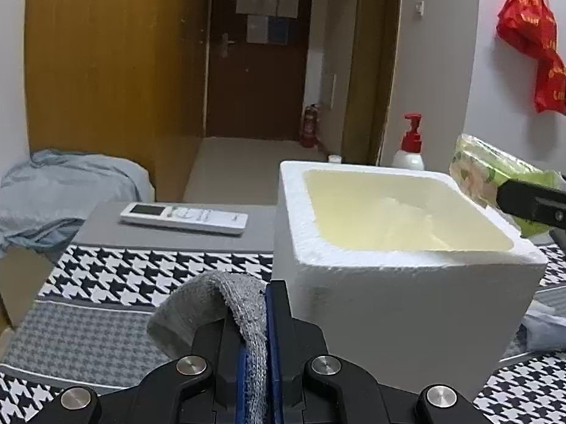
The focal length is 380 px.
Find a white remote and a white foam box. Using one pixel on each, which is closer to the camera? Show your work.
White remote: pixel (204, 221), depth ≈ 54.7 cm
White foam box: pixel (416, 283), depth ≈ 18.7 cm
Depths: 18.7 < 54.7
Closer: white foam box
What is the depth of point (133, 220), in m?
0.542
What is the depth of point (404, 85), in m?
1.927
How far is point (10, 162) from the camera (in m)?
1.261
